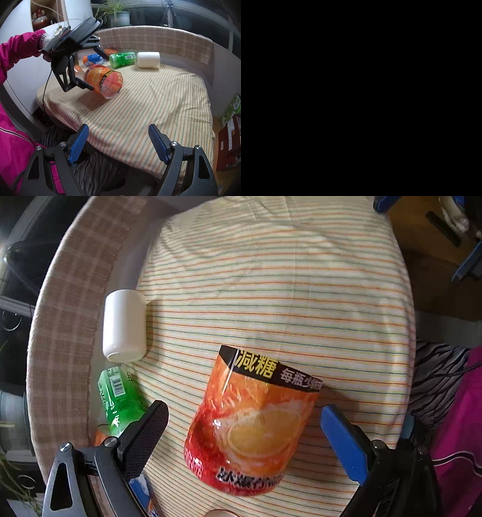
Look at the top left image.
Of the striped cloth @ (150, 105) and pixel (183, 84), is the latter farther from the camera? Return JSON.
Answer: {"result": true}
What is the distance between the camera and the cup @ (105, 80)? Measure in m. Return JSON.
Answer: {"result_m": 0.216}
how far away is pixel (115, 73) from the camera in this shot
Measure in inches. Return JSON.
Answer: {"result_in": 9.1}
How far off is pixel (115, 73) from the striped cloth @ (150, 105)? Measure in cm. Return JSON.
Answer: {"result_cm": 12.1}
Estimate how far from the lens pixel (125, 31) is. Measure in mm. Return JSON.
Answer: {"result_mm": 382}
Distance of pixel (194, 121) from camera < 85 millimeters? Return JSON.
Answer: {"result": false}
